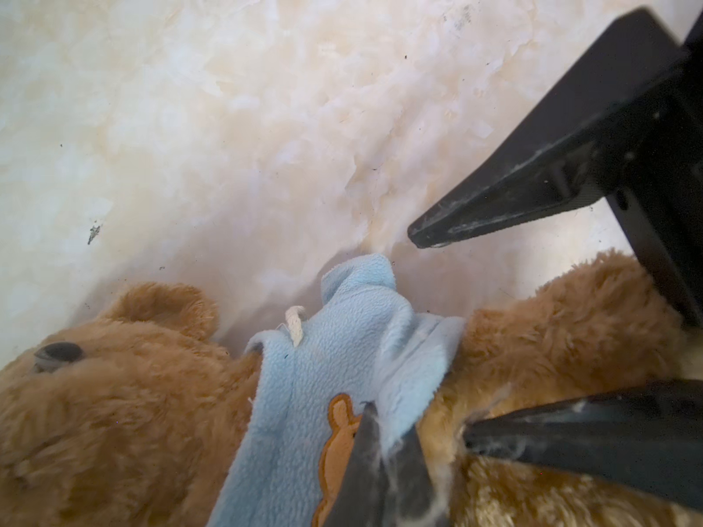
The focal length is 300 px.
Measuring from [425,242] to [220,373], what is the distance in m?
0.113

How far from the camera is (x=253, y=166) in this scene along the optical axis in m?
0.229

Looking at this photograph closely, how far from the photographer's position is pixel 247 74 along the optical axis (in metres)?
0.245

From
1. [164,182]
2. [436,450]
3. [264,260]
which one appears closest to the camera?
[436,450]

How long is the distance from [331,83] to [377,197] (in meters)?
0.099

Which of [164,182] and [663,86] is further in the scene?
[164,182]

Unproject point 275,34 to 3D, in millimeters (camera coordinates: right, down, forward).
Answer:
(-63, -181, 249)

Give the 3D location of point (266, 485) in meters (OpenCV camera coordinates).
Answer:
(-0.028, 0.069, 0.105)

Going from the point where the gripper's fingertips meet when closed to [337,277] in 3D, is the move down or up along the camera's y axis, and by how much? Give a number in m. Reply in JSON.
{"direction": "up", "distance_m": 0.040}

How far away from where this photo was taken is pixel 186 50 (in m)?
0.256

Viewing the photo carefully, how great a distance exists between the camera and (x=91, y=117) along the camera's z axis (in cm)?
25.3

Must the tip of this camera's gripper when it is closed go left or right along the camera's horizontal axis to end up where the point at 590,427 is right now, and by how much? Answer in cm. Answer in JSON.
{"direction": "right", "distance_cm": 4.9}

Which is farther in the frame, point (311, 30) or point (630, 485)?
point (311, 30)

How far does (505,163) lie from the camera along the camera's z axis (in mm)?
77

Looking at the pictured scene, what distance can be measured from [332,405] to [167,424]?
0.063 metres

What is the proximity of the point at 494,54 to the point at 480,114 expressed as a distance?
0.055 m

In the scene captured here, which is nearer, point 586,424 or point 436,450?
point 586,424

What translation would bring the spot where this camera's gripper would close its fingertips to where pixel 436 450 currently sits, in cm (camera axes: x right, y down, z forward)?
(1.7, 0.6, -0.6)

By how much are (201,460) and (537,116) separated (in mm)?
156

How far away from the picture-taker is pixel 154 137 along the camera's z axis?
24.4 centimetres

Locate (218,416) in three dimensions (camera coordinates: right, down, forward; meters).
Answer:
(-0.053, 0.058, 0.129)

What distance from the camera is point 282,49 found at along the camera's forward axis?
24.6cm

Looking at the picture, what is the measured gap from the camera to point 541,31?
8.75 inches

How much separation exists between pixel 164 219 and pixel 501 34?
29.9 cm

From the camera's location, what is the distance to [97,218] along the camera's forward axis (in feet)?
0.775

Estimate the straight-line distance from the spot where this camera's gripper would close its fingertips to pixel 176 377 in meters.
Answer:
0.092

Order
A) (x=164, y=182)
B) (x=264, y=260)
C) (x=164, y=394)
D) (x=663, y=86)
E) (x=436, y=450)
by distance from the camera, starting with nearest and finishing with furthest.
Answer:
(x=663, y=86)
(x=436, y=450)
(x=164, y=394)
(x=264, y=260)
(x=164, y=182)
